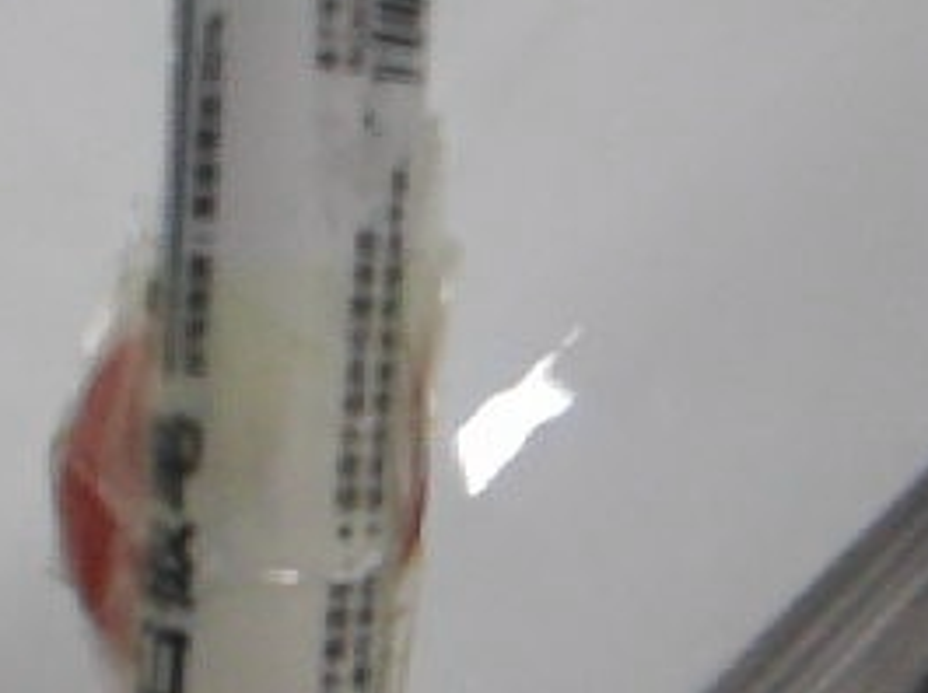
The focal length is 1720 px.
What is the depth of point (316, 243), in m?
0.098
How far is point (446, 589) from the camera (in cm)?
19.2
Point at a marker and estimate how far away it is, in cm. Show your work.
Position in the image: (292, 302)
Opposite edges: (136, 512), (412, 538)
Size in pixels = sqrt((412 - 136)^2 + (538 - 512)^2) = 277 px
Physical size ≈ 1.7 cm
Depth = focal length * physical size / size in pixels = 1720 * 1.7 / 277 = 10.6 cm
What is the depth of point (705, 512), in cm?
20.9
